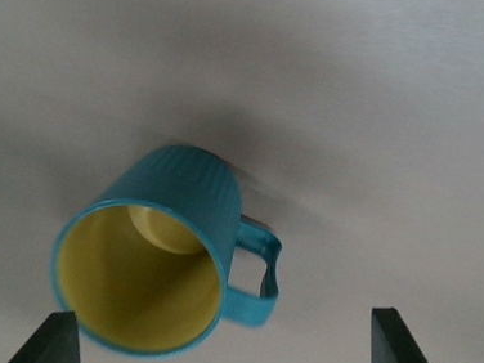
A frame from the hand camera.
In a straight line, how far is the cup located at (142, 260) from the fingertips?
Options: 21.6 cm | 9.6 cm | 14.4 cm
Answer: 14.4 cm
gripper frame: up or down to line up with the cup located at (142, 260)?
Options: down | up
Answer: down
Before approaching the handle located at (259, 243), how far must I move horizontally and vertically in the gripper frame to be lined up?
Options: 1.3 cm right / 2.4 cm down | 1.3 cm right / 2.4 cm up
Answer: 1.3 cm right / 2.4 cm down
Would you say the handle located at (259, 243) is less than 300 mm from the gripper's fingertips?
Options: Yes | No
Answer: Yes
